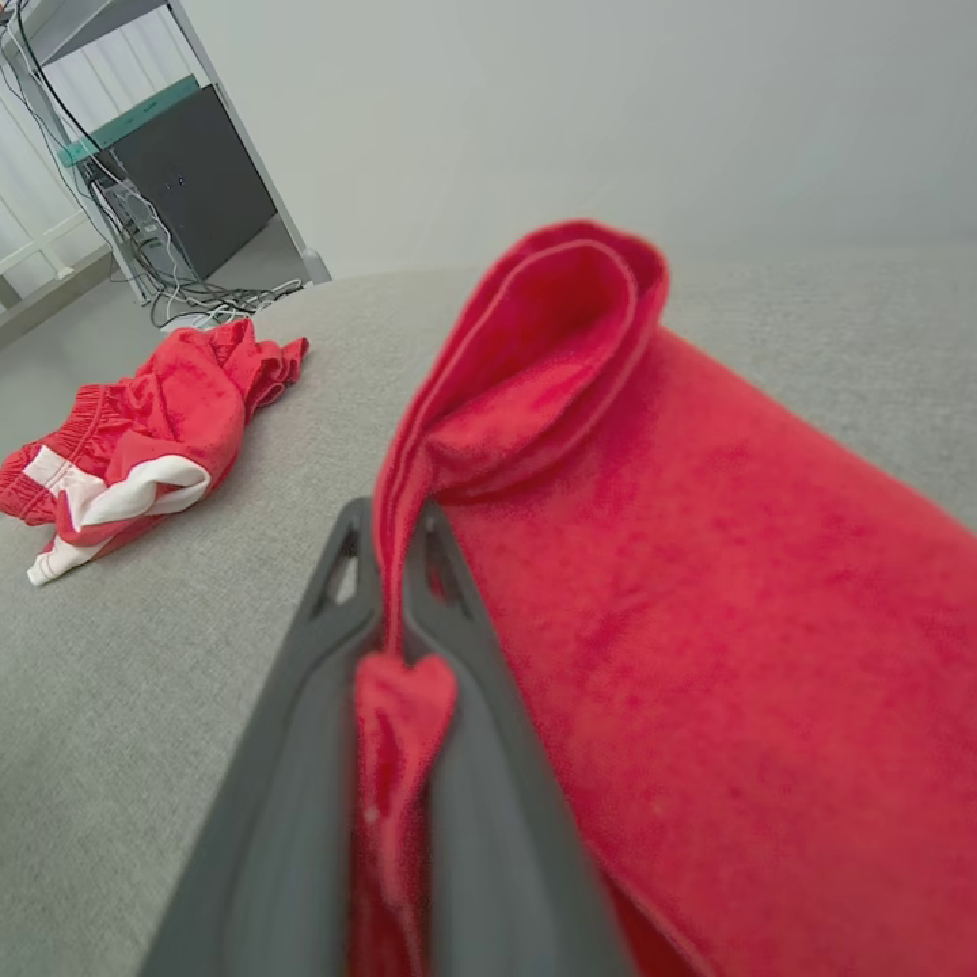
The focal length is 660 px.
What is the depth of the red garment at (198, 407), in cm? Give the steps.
True size ≈ 19.7 cm
Edge pixels: (20, 517), (306, 342)
Size in the image = √((306 − 20)² + (517 − 342)²) = 335 px
Distance = focal length × true size / size in the image = 660 × 19.7 / 335 = 38.8 cm
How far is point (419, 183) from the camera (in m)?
0.820
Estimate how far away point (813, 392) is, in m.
0.229
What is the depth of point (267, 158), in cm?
98.3
